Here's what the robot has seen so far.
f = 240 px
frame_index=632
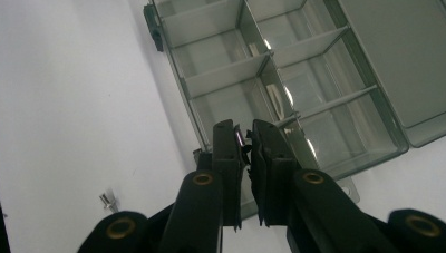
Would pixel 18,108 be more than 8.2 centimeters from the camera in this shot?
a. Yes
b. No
a
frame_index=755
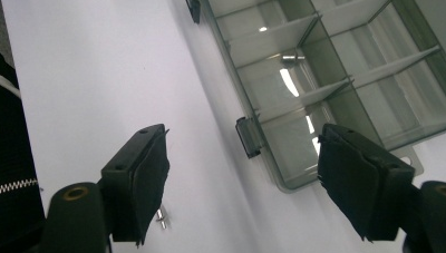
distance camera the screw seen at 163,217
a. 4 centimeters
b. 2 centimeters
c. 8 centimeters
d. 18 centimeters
d
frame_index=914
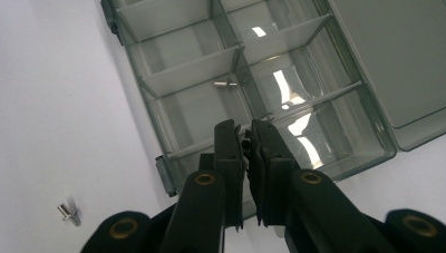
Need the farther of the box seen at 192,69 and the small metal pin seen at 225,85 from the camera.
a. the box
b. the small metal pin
b
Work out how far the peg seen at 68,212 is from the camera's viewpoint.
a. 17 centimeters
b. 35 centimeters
a
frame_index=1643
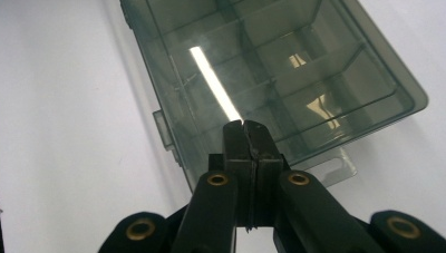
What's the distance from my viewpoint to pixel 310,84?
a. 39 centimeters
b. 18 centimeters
b
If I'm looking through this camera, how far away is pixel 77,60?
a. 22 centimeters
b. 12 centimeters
a
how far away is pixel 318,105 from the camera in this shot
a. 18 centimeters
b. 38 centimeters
a
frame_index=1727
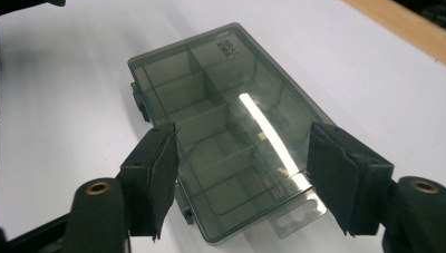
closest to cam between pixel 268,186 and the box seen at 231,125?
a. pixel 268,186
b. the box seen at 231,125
a
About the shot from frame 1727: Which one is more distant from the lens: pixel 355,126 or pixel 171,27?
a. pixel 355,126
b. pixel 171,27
b
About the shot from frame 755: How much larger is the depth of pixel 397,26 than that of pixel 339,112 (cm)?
3 centimeters.
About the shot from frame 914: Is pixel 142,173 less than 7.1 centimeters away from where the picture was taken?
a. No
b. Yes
a
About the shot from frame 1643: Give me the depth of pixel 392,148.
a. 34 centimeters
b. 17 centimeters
b
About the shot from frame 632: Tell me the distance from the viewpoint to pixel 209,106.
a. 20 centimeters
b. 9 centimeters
a
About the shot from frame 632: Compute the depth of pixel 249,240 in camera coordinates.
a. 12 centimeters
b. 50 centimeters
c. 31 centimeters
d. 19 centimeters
d
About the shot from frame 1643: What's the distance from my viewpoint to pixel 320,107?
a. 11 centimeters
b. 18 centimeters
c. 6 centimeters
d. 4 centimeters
b
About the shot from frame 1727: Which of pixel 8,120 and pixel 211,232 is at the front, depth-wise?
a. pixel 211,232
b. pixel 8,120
a
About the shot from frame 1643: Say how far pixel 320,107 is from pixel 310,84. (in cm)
2 centimeters.
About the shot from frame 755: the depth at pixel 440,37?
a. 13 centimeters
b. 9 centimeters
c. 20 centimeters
c
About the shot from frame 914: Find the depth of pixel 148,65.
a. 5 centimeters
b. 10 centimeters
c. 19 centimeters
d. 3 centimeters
c
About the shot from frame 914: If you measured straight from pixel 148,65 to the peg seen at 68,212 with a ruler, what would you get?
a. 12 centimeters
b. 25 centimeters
a
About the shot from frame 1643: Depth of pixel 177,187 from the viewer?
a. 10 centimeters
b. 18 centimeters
b
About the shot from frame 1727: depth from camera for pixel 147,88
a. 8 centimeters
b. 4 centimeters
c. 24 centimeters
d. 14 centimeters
c
